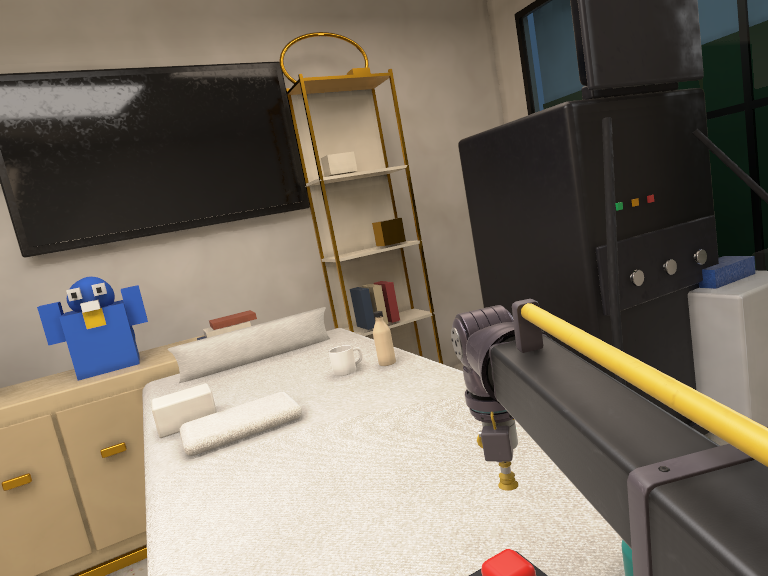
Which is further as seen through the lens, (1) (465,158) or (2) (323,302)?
(2) (323,302)

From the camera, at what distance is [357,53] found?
3.635 m

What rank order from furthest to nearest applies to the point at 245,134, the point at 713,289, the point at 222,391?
the point at 245,134 → the point at 713,289 → the point at 222,391

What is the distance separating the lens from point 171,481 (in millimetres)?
1252

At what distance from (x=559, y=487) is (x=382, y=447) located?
0.438 m

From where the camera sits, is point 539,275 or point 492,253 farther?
point 492,253

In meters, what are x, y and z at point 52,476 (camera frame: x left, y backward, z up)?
(1.411, -2.137, -0.802)

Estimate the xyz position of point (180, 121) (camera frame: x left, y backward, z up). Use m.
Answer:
(1.228, -3.030, 1.005)

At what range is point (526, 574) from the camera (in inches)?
24.78

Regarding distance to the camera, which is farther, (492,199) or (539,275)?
(492,199)

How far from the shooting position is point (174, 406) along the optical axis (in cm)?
155.8

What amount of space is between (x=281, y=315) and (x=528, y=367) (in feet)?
10.457

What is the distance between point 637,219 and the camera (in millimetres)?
2197

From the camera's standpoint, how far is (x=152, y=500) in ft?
3.899

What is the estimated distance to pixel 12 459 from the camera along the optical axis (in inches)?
81.56

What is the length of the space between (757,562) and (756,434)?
51 millimetres

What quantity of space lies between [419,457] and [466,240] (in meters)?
3.161

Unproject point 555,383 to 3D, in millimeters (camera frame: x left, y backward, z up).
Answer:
(-134, -391, -74)

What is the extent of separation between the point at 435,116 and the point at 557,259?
84.55 inches

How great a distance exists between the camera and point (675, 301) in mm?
2343

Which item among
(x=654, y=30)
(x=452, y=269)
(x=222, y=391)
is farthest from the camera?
(x=452, y=269)

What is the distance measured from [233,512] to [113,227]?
2378 mm

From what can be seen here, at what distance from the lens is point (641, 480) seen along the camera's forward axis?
256 millimetres
